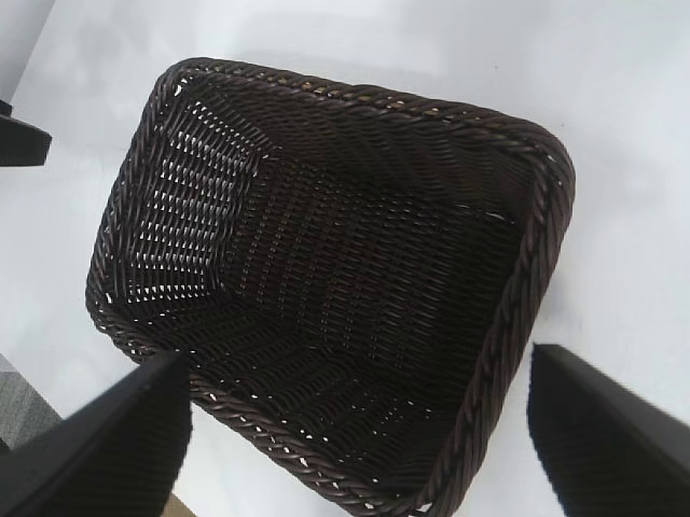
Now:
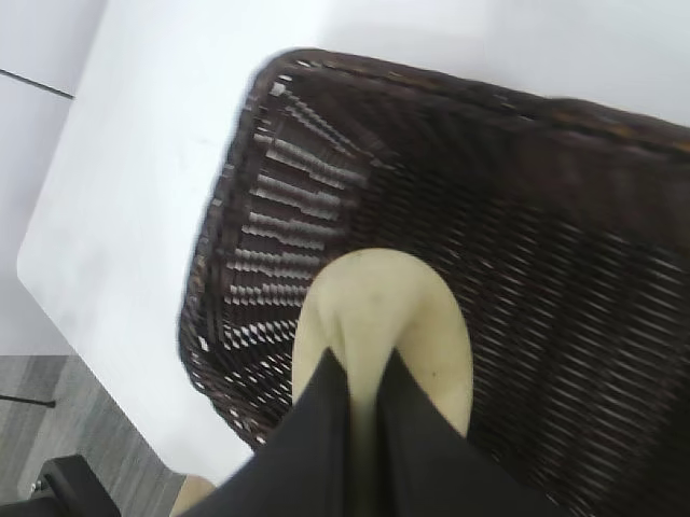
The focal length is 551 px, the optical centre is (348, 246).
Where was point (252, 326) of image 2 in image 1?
[154, 287]
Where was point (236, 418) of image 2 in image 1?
[132, 347]
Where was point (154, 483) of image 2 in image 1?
out of view
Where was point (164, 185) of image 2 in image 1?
[84, 188]
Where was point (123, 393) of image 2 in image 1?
[39, 376]
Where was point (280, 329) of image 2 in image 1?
[179, 290]
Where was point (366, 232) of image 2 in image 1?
[254, 211]
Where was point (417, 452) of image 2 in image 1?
on the gripper
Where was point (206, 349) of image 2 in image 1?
[111, 302]
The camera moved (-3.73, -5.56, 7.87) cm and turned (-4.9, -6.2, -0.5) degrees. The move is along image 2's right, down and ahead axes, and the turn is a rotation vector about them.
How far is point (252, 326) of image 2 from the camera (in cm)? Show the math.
Same point in image 1: (154, 287)
Lens distortion: small
With the camera's turn undone = (154, 287) rotated by (4.9, 6.2, 0.5) degrees = (219, 238)
Parallax in y = 238 - 326 = -88 px
Pixels from centre = 238 - 246 = -8 px
Depth = (focal length * move down - pixels from centre * move ahead) / parallax = (551 * (-5.56) - (-8) * 7.87) / (-88) = (-3063.56 - (-62.96)) / (-88) = -3000.6 / (-88) = 34.1 cm
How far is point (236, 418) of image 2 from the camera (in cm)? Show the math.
Same point in image 1: (132, 347)
Lens distortion: small
With the camera's turn undone = (132, 347) rotated by (4.9, 6.2, 0.5) degrees = (200, 295)
Parallax in y = 295 - 418 = -123 px
Pixels from centre = 295 - 246 = 49 px
Depth = (focal length * move down - pixels from centre * move ahead) / parallax = (551 * (-5.56) - 49 * 7.87) / (-123) = (-3063.56 - 385.63) / (-123) = -3449.19 / (-123) = 28.0 cm
